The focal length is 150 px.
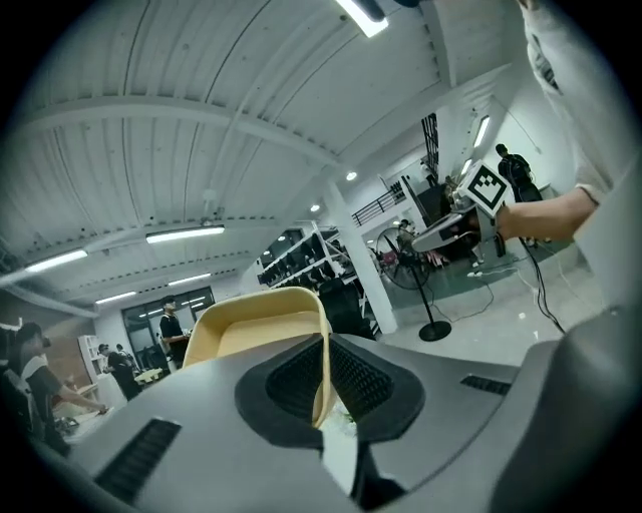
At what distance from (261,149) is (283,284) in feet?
7.54

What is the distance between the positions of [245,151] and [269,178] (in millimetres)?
669

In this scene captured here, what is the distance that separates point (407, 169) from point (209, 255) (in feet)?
31.45

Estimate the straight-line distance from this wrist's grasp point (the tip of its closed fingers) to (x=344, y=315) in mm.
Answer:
1787

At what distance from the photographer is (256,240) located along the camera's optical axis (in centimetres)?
427.0

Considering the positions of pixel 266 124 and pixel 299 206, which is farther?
pixel 299 206

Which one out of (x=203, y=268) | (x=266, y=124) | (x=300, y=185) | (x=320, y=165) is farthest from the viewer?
(x=203, y=268)

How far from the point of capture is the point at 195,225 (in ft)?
7.18

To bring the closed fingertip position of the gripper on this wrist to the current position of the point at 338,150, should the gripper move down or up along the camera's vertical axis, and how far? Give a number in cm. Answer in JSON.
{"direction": "up", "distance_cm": 178.9}

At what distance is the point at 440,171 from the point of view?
427.3cm

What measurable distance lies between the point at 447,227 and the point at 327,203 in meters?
2.57

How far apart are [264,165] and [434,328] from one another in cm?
322.9

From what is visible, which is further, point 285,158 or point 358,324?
point 285,158

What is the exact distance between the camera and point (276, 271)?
302.0 cm

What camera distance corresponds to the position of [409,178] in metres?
6.99

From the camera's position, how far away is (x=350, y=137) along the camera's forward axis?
1949 millimetres

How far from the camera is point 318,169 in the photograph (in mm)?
2444

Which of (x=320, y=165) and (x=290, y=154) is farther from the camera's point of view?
(x=320, y=165)

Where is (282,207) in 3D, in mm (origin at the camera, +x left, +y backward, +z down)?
(918, -3195, -1095)

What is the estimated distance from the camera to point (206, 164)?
140.7 cm

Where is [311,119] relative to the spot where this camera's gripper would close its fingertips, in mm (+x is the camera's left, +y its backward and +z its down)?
(160, -1353, -1728)

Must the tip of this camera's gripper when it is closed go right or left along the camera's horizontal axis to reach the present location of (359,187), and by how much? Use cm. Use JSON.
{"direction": "right", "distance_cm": 199.8}

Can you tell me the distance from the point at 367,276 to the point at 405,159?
7810 mm

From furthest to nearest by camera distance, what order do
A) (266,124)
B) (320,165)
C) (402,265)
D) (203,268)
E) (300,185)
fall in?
(203,268) > (300,185) > (320,165) > (402,265) > (266,124)

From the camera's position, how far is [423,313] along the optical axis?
1978mm

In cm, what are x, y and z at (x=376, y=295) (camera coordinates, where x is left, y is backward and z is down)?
(-86.0, -236.8, 61.9)

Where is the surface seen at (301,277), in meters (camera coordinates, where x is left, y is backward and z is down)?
(0.383, -2.542, 0.336)
